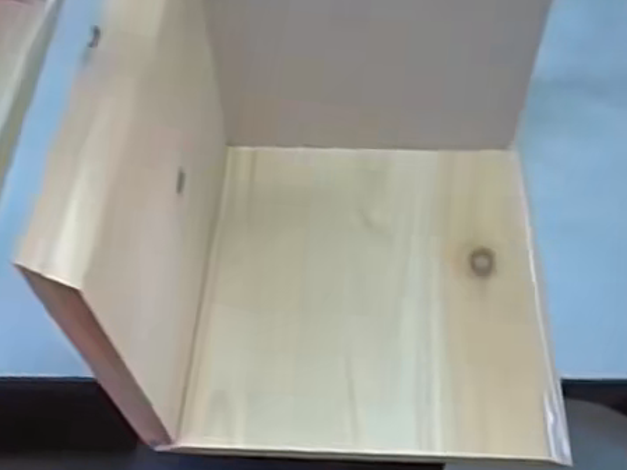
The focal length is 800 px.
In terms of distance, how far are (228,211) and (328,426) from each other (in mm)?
153

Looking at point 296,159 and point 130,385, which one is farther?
point 296,159

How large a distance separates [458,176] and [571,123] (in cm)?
9.3

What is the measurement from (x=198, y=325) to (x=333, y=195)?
0.12 metres

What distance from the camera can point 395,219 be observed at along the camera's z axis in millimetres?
513

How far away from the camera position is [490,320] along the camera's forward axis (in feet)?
1.57

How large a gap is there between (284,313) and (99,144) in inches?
8.49

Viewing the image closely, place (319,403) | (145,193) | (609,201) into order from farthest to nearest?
(609,201) → (319,403) → (145,193)

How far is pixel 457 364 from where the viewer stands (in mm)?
468

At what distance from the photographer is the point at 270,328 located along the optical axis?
19.13 inches

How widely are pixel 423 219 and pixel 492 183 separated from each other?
0.164 ft

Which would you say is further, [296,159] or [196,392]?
[296,159]

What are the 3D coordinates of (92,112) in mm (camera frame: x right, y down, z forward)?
(-84, -47, 304)

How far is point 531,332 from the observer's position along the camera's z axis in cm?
47.7

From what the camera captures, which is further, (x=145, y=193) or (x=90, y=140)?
(x=145, y=193)

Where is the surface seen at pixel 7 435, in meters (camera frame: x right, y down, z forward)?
(-0.423, 0.278, 1.106)

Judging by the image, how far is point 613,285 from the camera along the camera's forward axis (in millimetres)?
489

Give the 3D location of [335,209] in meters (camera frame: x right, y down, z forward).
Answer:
(0.014, -0.016, 0.520)

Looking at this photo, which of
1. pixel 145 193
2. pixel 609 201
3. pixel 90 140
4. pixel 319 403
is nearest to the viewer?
pixel 90 140

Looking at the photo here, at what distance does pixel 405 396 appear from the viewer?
46.2cm

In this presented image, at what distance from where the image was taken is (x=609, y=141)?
52.9cm

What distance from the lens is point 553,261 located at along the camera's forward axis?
0.51 meters

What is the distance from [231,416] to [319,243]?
0.12 metres
